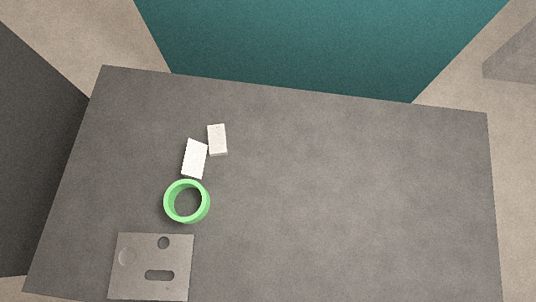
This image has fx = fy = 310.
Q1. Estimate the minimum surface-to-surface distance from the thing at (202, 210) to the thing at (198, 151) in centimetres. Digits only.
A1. 1.2

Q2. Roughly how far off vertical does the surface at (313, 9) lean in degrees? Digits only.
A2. 0

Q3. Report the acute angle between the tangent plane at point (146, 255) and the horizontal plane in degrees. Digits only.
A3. 0

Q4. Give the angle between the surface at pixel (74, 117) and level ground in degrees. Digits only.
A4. 90

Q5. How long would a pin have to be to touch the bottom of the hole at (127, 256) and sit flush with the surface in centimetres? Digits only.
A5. 1.0

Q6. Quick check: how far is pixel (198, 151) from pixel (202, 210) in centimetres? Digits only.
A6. 15.4

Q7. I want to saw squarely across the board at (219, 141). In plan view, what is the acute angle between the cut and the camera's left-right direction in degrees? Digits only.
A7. 8

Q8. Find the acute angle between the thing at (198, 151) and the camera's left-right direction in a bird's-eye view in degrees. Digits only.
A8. 83

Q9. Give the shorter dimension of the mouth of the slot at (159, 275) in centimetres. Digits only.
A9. 2.1

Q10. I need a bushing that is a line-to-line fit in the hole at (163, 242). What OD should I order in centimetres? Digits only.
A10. 2.8

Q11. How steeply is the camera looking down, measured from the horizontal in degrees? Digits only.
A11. 72

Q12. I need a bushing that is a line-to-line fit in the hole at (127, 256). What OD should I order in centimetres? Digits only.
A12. 4.2

